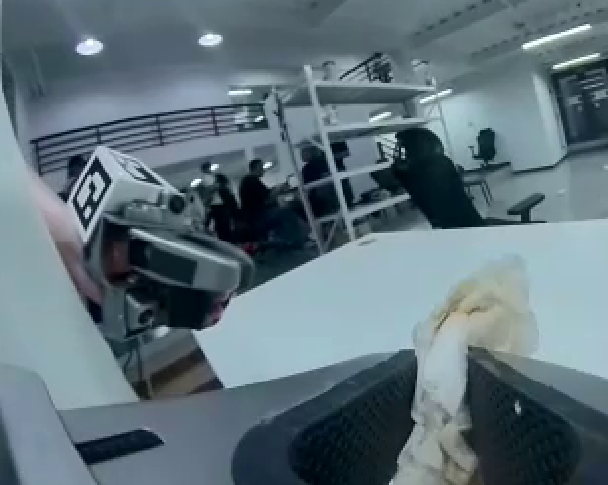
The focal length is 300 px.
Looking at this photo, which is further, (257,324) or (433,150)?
(433,150)

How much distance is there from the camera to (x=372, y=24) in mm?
3334

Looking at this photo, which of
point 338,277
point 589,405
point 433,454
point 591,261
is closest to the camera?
point 589,405

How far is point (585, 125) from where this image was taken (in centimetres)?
323.6

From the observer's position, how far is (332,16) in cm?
308.8

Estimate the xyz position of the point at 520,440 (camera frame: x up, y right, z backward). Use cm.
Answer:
(-6.2, 5.5, -6.4)

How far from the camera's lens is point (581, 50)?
2852 mm

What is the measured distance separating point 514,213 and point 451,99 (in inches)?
174.84

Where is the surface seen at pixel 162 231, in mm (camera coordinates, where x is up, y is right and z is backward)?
(7, -123, -275)

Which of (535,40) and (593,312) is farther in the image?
(535,40)

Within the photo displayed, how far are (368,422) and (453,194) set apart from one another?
3.976 feet

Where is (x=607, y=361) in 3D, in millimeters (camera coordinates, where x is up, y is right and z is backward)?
(-111, 227, -149)

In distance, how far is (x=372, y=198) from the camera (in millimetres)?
3146

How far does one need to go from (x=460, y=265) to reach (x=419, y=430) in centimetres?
43.8

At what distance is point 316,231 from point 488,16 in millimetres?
3643

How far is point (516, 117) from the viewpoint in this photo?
378.4 centimetres

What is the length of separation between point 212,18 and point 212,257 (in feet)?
11.69

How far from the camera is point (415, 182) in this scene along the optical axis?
1280 millimetres

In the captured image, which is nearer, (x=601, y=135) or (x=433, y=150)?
(x=433, y=150)

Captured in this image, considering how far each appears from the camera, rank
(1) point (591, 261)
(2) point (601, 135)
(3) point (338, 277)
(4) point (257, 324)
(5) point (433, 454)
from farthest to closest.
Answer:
(2) point (601, 135) > (3) point (338, 277) > (4) point (257, 324) > (1) point (591, 261) > (5) point (433, 454)

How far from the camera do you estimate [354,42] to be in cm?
380.1

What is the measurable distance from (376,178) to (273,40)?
2.23 meters

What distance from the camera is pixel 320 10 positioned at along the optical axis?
2818 millimetres
